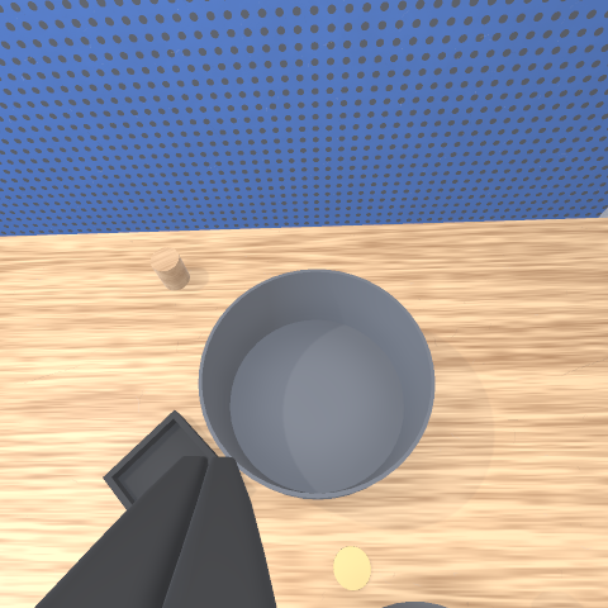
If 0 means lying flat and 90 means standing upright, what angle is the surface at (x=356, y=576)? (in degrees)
0 deg
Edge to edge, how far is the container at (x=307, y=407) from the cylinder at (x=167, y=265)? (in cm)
8.0 centimetres
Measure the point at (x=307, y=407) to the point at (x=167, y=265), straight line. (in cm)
15.4 centimetres
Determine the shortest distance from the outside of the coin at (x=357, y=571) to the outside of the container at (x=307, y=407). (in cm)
2.9 centimetres
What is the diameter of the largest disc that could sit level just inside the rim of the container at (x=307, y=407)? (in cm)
13.1 centimetres
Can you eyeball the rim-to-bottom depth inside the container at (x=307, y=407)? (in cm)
6.6 centimetres
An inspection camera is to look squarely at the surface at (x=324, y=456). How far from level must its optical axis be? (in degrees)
90 deg
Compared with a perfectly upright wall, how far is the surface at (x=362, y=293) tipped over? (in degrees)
1 deg
